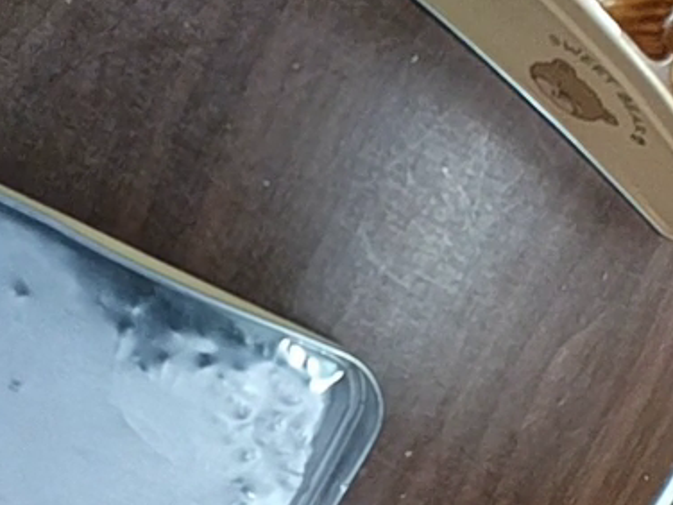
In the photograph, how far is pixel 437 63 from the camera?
163 mm

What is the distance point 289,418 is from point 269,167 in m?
0.07

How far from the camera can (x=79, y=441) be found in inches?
6.24

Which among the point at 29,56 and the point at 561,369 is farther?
the point at 561,369

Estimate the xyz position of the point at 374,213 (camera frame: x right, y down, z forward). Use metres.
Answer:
(0.011, -0.011, 0.168)

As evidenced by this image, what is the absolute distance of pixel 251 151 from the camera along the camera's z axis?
6.17 inches

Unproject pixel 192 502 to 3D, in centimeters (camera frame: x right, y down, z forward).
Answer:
(-4.5, 7.5, 17.1)

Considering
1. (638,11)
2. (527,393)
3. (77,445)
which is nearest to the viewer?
(638,11)

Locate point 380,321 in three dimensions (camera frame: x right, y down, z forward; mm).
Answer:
(13, 20, 175)

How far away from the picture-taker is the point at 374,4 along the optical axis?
0.511 ft

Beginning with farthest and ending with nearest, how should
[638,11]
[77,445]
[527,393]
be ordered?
1. [527,393]
2. [77,445]
3. [638,11]

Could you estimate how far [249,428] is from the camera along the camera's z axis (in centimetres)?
16.9

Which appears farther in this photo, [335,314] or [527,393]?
[527,393]

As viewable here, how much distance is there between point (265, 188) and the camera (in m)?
0.16

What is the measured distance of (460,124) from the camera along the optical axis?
0.17 metres

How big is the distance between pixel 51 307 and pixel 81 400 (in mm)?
28

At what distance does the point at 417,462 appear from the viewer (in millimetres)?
190

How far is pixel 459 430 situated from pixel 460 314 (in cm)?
4.1

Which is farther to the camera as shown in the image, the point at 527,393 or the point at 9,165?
the point at 527,393

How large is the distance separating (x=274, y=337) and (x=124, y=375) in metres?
0.04

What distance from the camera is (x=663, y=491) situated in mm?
227

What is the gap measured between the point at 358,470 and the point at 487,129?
112 millimetres

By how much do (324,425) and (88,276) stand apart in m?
0.08
